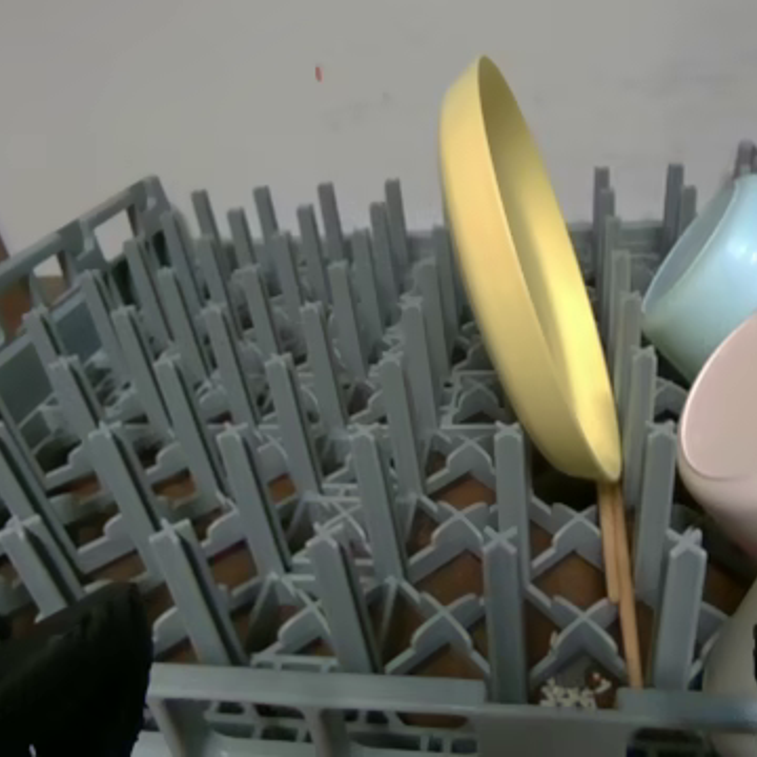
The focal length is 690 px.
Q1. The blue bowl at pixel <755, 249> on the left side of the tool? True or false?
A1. false

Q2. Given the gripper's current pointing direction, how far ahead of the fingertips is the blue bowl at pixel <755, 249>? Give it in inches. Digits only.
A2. 9.3

